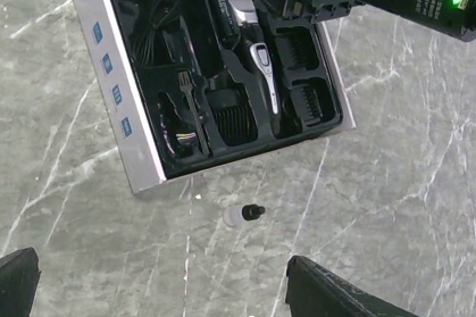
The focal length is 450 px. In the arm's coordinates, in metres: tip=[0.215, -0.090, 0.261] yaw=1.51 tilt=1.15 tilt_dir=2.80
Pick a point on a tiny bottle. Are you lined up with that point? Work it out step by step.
Tiny bottle: at (238, 215)
Where the gripper would land if lowered vertically: (10, 279)
Error right in the image: about 0.228 m
Error up in the image: about 0.074 m
Image right, in the arm's axes = (cos(yaw), sin(yaw)) = (cos(1.51), sin(1.51)) = (0.061, 0.998)
Image up, in the arm's axes = (-sin(yaw), cos(yaw)) = (-0.998, 0.061)
Move = error right * image right + error up * image up = 0.228 * (0.061, 0.998) + 0.074 * (-0.998, 0.061) = (-0.060, 0.232) m
New position = tip + move = (0.215, -0.090) + (-0.060, 0.232) = (0.155, 0.142) m
Length of the move = sqrt((-0.060)^2 + 0.232^2) = 0.240 m
Lined up (within 0.02 m)? 0.240 >= 0.02, so no
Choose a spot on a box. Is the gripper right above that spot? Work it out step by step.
Box: at (232, 98)
Where the gripper would land if lowered vertically: (10, 279)
Error right in the image: about 0.189 m
Error up in the image: about 0.184 m
Image right, in the arm's axes = (cos(yaw), sin(yaw)) = (cos(1.51), sin(1.51)) = (0.061, 0.998)
Image up, in the arm's axes = (-sin(yaw), cos(yaw)) = (-0.998, 0.061)
Move = error right * image right + error up * image up = 0.189 * (0.061, 0.998) + 0.184 * (-0.998, 0.061) = (-0.172, 0.200) m
New position = tip + move = (0.215, -0.090) + (-0.172, 0.200) = (0.043, 0.110) m
Length of the move = sqrt((-0.172)^2 + 0.200^2) = 0.264 m
Lined up (within 0.02 m)? 0.264 >= 0.02, so no
